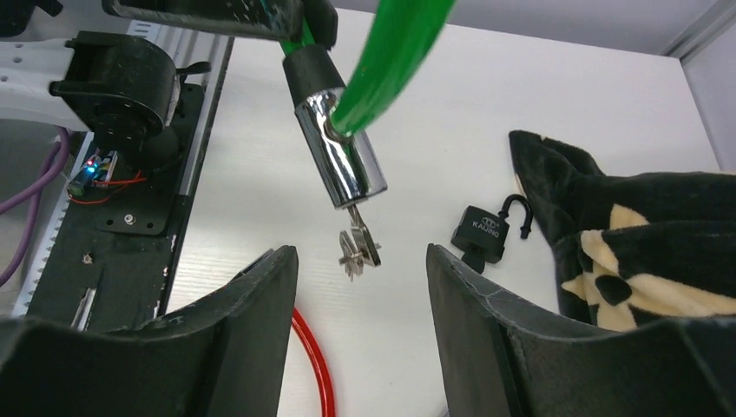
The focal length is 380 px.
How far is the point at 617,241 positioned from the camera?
33.6cm

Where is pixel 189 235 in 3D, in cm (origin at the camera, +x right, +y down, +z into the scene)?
(-18.8, 2.8, 39.8)

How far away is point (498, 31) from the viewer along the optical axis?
582mm

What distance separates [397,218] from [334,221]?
0.07 meters

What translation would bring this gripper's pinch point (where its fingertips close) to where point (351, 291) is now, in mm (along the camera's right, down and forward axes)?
(-14, 69, 247)

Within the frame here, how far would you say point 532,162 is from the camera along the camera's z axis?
0.48 metres

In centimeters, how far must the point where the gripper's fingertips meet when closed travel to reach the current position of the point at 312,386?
26.1

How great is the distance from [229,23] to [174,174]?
0.32 m

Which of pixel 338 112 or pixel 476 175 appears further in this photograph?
pixel 476 175

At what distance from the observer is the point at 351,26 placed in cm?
54.5

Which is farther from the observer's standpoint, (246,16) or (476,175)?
(476,175)

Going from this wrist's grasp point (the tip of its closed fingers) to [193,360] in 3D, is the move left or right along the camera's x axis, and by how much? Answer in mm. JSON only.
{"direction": "left", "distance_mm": 26}

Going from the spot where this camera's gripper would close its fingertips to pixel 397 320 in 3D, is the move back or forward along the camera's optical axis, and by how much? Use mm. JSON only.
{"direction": "forward", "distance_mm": 241}

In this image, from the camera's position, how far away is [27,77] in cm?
29.2

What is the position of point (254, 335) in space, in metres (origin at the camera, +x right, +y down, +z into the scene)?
(-0.027, 0.030, 0.091)

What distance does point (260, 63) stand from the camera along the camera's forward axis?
50.0 centimetres

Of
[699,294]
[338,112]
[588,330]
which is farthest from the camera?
[699,294]

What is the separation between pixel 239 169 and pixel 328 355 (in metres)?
0.23

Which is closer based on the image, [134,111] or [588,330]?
[588,330]

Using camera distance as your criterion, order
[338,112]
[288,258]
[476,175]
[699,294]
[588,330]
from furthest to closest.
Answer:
[476,175]
[699,294]
[288,258]
[338,112]
[588,330]

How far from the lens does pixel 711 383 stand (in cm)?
3.2

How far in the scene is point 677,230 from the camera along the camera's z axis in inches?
12.29

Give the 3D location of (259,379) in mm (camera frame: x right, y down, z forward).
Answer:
(-27, 43, 95)

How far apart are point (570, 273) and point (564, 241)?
35 millimetres

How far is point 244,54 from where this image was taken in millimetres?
502

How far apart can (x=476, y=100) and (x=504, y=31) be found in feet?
0.64

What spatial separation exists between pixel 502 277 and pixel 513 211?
8.6cm
